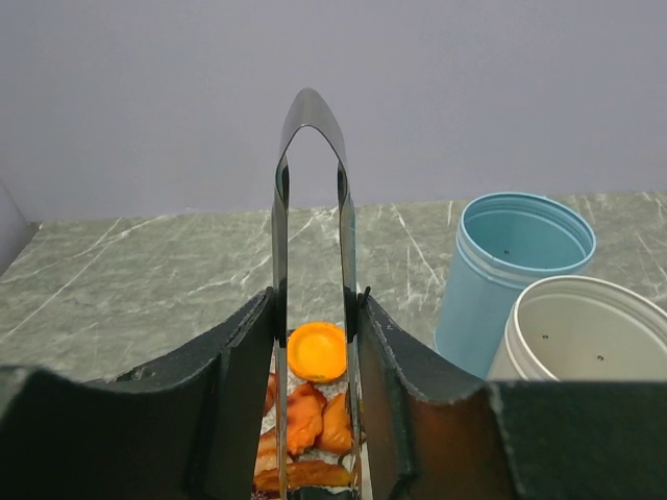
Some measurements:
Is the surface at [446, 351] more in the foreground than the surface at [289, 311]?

Yep.

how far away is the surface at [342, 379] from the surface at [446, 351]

4.3 inches.

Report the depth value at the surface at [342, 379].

15.2 inches.

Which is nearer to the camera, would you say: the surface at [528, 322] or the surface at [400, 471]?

The surface at [400, 471].

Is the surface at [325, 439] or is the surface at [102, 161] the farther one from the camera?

The surface at [102, 161].

